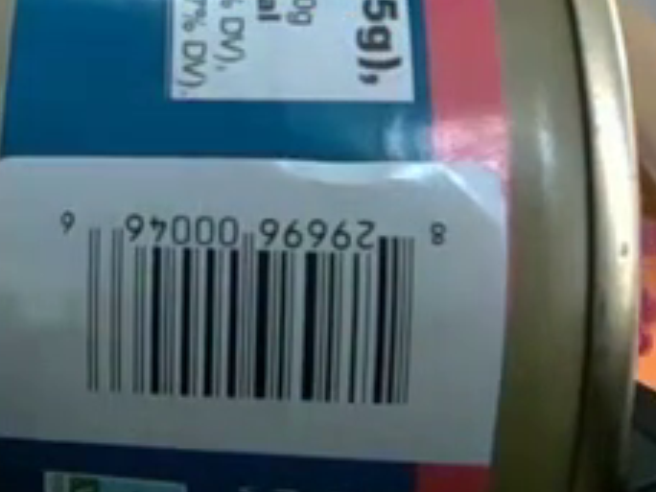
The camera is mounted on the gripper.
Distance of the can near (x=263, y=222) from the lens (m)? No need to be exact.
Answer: 0.06 m
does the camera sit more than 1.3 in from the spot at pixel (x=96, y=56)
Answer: Yes
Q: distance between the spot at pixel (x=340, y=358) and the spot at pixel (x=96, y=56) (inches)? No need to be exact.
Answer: 1 in
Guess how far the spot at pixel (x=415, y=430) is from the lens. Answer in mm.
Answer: 63 mm
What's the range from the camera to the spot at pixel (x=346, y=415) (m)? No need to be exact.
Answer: 0.06 m
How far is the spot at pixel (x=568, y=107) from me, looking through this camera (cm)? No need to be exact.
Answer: 6 cm
